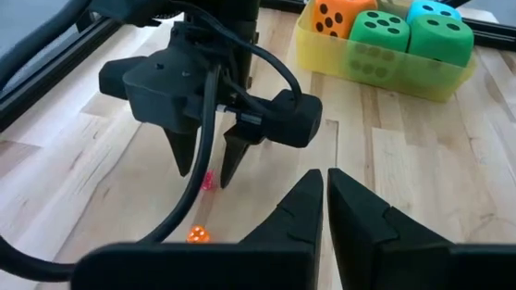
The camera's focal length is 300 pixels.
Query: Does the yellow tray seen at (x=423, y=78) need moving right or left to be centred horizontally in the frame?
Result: left
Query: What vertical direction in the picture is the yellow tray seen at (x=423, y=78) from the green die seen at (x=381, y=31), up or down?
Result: down
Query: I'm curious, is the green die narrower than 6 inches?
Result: yes
